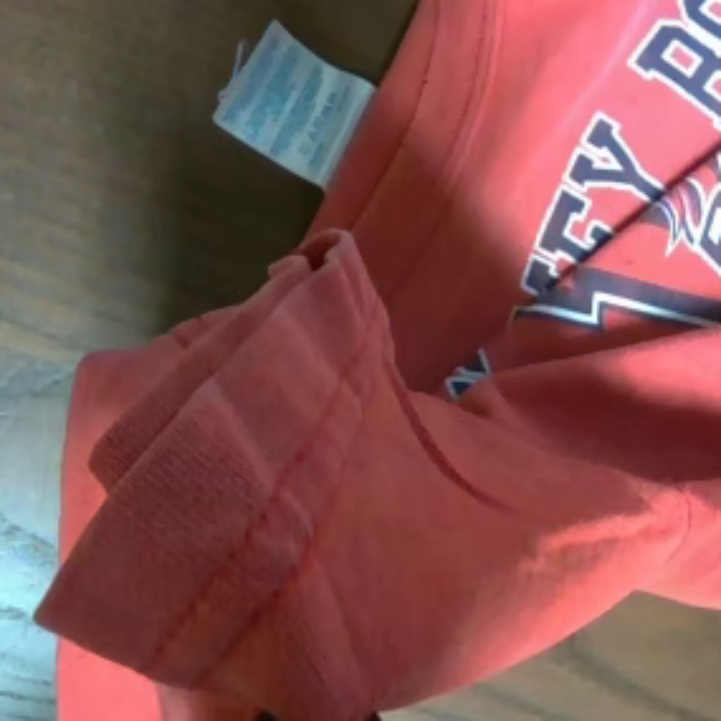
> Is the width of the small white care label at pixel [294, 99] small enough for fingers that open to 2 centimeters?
No
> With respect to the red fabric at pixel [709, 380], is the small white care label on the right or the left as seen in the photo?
Left
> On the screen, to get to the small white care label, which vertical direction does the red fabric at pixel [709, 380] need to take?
Up
